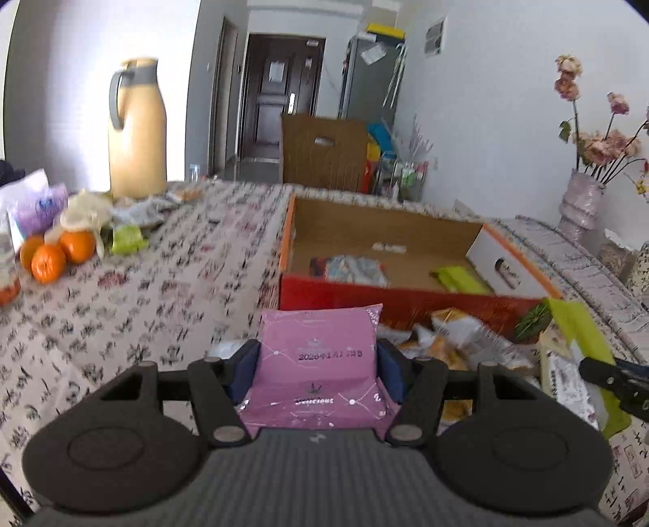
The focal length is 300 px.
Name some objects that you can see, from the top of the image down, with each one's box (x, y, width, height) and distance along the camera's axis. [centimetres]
dark brown door: [242, 34, 82, 125]; 389.8 cm
gray refrigerator: [338, 37, 61, 91]; 262.4 cm
yellow thermos jug: [109, 58, 58, 141]; 47.8 cm
cardboard box: [281, 114, 86, 78]; 118.4 cm
cardboard box: [280, 196, 280, 138]; 48.0 cm
orange fruit: [58, 231, 38, 33]; 31.2 cm

